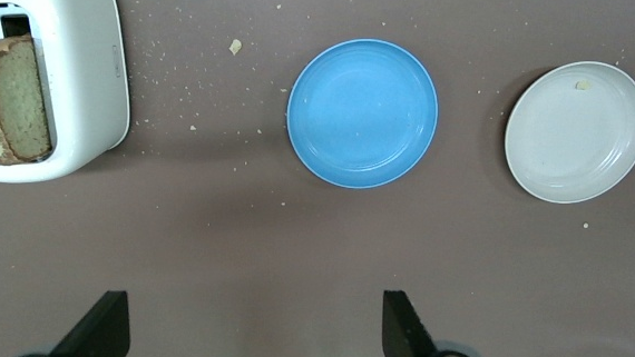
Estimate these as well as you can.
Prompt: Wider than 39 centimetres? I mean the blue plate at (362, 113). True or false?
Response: False

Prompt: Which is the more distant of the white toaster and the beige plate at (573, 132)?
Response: The beige plate

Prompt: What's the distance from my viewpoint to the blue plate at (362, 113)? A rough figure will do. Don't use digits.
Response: Fifty-eight centimetres

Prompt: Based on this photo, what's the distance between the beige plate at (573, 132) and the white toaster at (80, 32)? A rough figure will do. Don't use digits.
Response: Sixty-four centimetres

